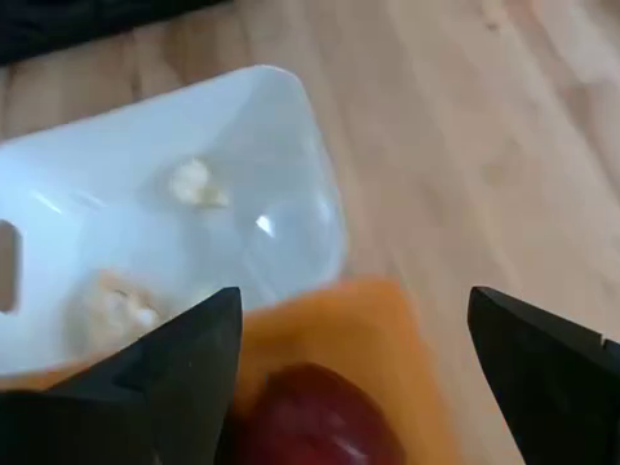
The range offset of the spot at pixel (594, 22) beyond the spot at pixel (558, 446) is 9.8 in.
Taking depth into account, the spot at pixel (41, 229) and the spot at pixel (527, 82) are 14.1 in apart.
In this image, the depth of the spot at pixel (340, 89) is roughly 13.1 in.
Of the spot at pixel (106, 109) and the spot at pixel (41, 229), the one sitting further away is the spot at pixel (106, 109).
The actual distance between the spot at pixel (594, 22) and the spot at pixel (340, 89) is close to 8.2 in.
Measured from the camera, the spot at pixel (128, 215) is 12.2 in away.
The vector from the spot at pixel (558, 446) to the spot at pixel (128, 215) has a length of 11.9 in.
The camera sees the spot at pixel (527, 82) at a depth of 12.2 in.
